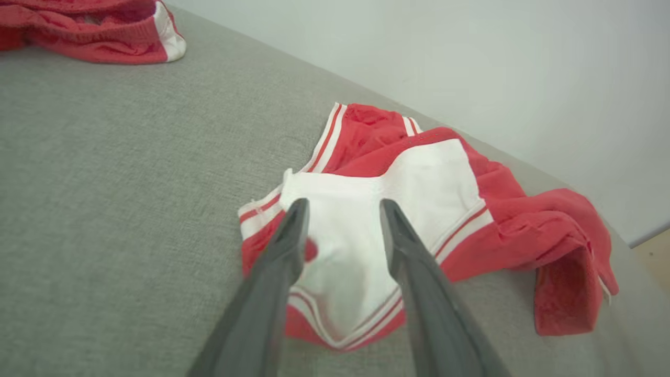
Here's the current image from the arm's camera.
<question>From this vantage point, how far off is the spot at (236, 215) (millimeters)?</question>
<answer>159 millimeters</answer>
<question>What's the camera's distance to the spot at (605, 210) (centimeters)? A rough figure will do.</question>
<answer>84 centimeters</answer>
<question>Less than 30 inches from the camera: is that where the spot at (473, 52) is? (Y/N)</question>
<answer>Y</answer>
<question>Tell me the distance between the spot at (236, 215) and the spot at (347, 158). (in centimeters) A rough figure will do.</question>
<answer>10 centimeters</answer>
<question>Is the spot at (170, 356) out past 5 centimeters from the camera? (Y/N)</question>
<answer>Y</answer>
